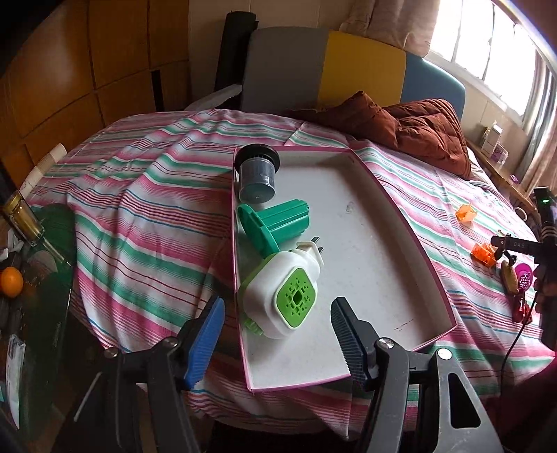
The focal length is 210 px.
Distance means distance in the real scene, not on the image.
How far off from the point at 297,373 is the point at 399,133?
0.50 meters

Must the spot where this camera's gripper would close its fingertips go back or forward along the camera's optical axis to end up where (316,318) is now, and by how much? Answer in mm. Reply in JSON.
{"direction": "forward", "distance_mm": 35}

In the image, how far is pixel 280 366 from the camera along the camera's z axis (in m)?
0.14

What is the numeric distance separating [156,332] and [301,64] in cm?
102.9

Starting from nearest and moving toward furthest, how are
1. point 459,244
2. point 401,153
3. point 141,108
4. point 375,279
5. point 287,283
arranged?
1. point 287,283
2. point 375,279
3. point 459,244
4. point 401,153
5. point 141,108

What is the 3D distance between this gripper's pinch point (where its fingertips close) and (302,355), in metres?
0.06

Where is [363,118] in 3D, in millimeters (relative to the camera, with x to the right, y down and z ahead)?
(183, -263, 371)

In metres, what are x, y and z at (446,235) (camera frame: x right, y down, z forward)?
(0.255, -0.012, 0.247)

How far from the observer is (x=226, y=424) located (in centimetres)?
13.6

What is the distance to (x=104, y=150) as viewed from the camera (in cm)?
37.6

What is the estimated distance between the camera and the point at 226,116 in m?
0.43

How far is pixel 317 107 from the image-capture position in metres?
0.81

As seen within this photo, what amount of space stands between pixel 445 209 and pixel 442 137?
0.974 feet

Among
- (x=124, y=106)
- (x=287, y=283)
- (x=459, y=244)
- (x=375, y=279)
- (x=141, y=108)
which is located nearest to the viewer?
(x=287, y=283)

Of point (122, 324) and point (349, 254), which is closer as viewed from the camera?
point (122, 324)

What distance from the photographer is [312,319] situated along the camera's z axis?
165 mm

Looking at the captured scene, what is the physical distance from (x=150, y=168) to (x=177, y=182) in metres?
0.06

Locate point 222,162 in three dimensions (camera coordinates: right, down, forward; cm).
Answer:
(-8.5, -12.7, 31.1)

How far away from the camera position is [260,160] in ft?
0.74

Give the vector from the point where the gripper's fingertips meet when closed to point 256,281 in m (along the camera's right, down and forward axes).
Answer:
(-0.012, -0.011, 0.001)

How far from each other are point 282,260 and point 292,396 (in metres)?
0.10

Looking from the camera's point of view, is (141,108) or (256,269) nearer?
(256,269)

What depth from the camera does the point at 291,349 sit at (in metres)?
0.15

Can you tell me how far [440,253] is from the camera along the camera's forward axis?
0.22m

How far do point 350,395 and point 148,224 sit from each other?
27.1 cm

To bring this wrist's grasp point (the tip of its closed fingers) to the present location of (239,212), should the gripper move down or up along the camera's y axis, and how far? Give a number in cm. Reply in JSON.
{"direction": "up", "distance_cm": 6.6}

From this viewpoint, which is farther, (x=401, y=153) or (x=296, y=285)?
(x=401, y=153)
